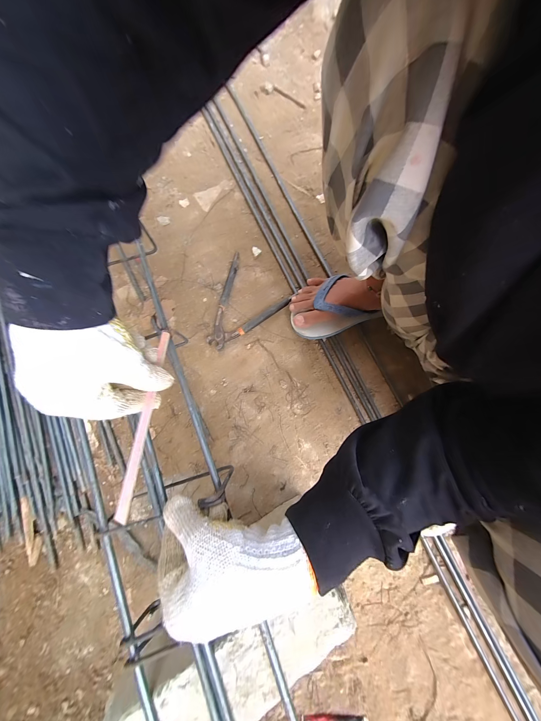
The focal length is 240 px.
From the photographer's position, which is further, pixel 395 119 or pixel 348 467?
pixel 348 467

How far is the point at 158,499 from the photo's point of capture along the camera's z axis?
256 mm

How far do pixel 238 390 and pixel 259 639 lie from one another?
12.91 inches

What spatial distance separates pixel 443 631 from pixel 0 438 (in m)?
0.876

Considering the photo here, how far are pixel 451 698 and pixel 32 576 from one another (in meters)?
0.744

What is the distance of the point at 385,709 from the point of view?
39.9 cm

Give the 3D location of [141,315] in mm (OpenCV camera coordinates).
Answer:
(-267, -92, 494)

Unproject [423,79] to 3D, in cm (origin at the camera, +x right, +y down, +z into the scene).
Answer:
(7.9, -14.5, 12.3)

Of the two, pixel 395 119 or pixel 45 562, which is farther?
pixel 45 562

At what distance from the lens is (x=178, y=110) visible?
0.167 meters

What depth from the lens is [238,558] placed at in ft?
0.561

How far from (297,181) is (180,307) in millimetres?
398

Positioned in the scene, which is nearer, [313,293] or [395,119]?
[395,119]

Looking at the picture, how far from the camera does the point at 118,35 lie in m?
0.116

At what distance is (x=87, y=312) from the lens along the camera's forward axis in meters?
0.149

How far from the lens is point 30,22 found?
9.9cm

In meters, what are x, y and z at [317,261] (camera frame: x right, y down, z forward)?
(0.101, -0.216, 0.520)

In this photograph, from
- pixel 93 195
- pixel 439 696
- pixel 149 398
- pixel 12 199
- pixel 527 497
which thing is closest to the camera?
pixel 12 199

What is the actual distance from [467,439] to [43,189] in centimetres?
30.6

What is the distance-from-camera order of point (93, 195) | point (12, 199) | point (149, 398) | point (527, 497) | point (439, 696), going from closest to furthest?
point (12, 199), point (93, 195), point (527, 497), point (149, 398), point (439, 696)

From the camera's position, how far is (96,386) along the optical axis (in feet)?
0.606

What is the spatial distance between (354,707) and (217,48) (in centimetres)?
82.3

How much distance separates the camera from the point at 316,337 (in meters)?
0.463
